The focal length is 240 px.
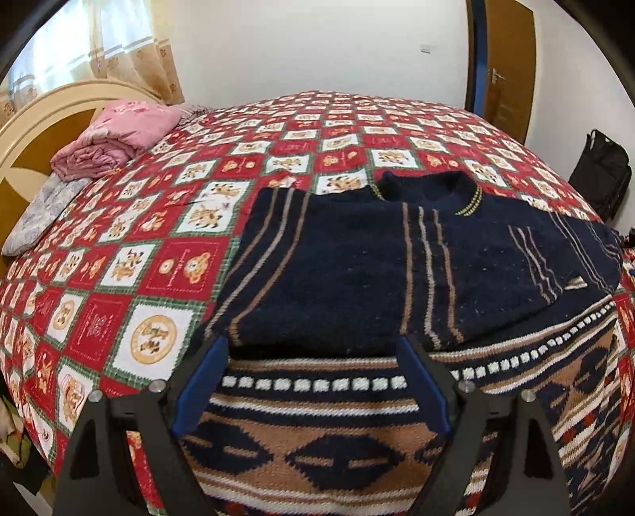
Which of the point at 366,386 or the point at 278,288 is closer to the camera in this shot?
the point at 366,386

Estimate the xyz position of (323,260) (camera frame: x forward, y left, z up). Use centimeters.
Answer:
(20.9, -1.1, 0.9)

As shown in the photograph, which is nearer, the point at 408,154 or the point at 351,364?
the point at 351,364

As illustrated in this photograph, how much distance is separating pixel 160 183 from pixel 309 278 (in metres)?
0.434

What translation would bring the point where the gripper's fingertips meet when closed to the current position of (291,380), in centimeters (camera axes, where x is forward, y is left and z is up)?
(1.8, 1.2, -3.7)

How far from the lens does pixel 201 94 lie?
1.439 metres

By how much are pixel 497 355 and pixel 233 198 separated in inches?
14.60

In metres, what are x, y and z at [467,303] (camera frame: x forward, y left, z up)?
(0.161, -0.124, -0.025)

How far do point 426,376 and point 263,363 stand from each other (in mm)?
114

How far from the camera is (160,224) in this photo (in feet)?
1.005

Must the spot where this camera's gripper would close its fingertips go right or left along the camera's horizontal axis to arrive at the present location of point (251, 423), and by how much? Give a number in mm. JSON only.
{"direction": "left", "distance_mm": 37}

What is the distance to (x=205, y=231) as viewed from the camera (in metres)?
0.287

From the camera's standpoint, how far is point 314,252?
0.221 m

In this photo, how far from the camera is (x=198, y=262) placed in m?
0.247

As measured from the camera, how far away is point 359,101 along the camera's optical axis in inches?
34.89

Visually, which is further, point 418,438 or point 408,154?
point 408,154

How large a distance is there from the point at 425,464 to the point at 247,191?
0.387 metres

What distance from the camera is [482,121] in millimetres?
641

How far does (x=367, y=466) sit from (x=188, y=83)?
88.73 inches

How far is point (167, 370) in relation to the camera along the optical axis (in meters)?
0.162

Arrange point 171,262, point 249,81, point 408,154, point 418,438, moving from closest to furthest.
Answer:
point 418,438 → point 171,262 → point 408,154 → point 249,81

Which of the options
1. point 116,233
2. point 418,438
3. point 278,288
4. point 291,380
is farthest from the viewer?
point 116,233

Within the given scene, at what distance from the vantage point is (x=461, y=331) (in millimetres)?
146

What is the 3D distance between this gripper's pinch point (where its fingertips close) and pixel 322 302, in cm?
4.8

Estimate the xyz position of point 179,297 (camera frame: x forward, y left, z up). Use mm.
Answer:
(215, 129, -26)

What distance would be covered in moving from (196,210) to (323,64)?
1918 mm

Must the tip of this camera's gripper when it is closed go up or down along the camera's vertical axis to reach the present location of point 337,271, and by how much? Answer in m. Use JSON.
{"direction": "up", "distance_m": 0.034}
